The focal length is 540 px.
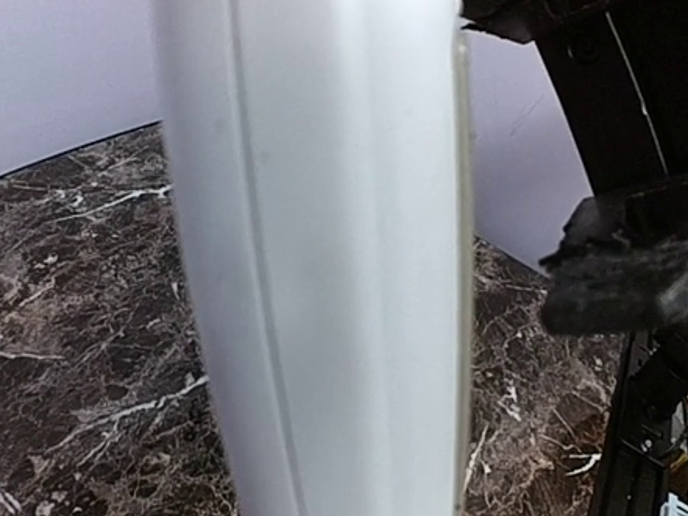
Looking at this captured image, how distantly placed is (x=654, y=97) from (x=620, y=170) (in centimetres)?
1.9

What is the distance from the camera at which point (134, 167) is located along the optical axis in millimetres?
627

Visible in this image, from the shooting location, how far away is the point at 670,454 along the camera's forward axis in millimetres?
459

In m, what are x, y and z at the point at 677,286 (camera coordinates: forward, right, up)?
(0.044, 0.032, -0.002)

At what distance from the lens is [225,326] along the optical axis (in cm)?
3.8

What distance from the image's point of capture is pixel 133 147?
2.191ft

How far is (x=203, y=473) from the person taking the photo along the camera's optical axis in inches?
13.44

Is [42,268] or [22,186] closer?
[42,268]

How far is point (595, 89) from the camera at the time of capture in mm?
106

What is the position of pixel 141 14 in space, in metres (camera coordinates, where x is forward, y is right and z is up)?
(0.646, -0.277, 0.334)

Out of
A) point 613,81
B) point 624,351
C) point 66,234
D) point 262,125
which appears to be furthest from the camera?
point 624,351

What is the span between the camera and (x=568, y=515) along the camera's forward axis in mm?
385

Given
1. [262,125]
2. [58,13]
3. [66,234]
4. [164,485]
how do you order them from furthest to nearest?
[58,13], [66,234], [164,485], [262,125]

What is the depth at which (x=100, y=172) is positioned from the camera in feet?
1.976

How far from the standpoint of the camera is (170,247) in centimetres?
52.8

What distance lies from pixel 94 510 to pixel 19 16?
51.9 centimetres

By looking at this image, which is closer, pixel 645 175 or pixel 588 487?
pixel 645 175

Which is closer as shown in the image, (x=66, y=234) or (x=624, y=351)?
(x=66, y=234)

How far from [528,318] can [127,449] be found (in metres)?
0.458

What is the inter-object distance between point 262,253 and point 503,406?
19.06 inches

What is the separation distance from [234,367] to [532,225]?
0.761 m

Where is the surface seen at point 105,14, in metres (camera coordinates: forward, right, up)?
(0.593, -0.305, 0.314)

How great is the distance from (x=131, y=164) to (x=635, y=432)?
659 millimetres
